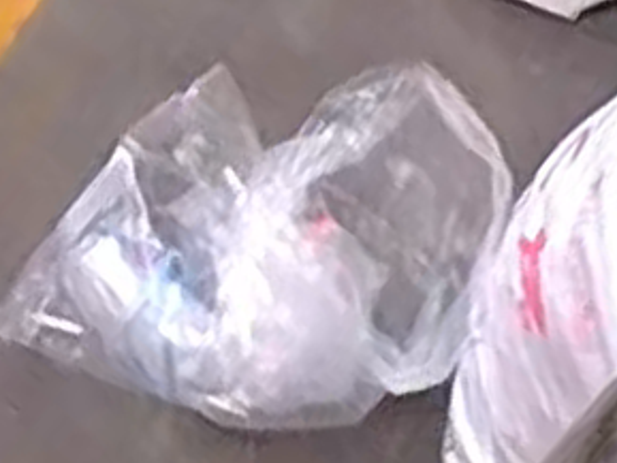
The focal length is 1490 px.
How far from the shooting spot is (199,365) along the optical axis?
104.7cm

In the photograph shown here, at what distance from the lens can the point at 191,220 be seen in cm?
111.5

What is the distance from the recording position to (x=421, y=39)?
1.328 metres

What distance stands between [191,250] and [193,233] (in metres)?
0.016

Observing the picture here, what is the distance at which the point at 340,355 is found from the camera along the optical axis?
1.047 metres

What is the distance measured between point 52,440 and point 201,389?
0.419 ft

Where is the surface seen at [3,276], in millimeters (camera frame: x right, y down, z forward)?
(-242, 35, 1171)

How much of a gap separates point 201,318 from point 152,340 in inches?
1.50

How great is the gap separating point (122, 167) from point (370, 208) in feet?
0.635

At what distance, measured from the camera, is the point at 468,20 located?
134.4cm

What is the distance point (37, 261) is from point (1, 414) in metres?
0.123

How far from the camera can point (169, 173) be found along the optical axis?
114.8 centimetres

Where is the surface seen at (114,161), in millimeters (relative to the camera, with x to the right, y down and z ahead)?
(-147, -53, 1126)

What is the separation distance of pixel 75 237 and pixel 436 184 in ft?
0.907

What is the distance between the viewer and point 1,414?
3.634 feet

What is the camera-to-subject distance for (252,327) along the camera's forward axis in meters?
1.030

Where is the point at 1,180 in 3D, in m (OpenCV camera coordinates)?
(-0.250, -0.042, 1.205)

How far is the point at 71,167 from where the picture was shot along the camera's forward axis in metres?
1.220
